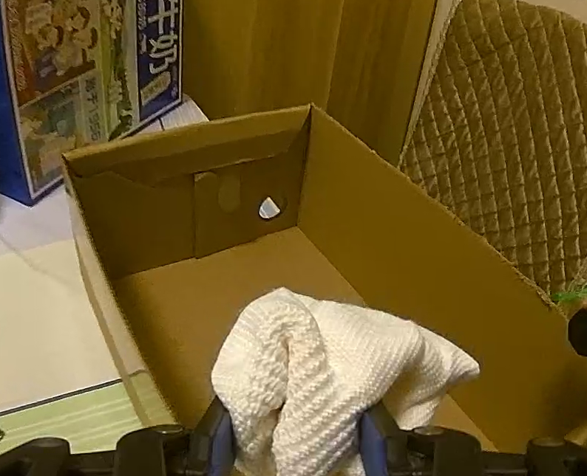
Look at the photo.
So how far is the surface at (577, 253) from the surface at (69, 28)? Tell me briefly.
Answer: roughly 67.8 centimetres
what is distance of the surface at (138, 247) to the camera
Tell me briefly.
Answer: Maybe 45.1 centimetres.
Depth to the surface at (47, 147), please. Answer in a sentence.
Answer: The depth is 52.3 centimetres.
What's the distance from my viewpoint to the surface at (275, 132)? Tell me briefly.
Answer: Somewhere near 45.3 centimetres.
